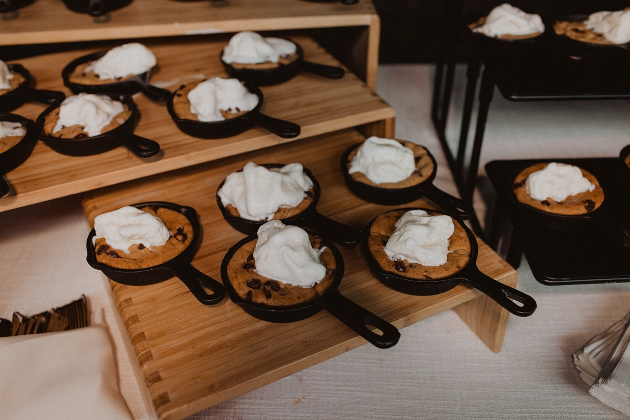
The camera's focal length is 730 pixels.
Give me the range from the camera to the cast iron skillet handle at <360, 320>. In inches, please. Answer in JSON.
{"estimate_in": 20.9}
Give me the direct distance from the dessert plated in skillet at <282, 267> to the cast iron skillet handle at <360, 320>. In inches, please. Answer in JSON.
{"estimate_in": 2.9}
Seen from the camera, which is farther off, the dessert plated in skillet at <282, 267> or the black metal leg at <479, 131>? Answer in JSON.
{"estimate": "black metal leg"}
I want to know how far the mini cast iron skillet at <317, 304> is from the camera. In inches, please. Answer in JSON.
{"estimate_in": 21.4}
